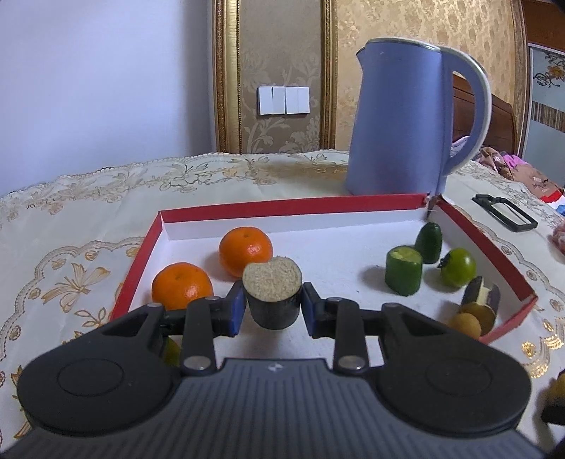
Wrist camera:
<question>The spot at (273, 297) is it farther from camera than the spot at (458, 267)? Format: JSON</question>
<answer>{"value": false}</answer>
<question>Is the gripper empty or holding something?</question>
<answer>Holding something</answer>
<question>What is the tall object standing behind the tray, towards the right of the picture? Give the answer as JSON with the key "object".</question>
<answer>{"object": "blue jug"}</answer>
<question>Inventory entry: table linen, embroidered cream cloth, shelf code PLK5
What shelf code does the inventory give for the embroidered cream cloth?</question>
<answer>The shelf code for the embroidered cream cloth is PLK5.</answer>
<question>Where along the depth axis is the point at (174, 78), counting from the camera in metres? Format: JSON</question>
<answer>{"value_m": 0.69}</answer>
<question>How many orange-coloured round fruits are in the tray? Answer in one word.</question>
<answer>Two</answer>
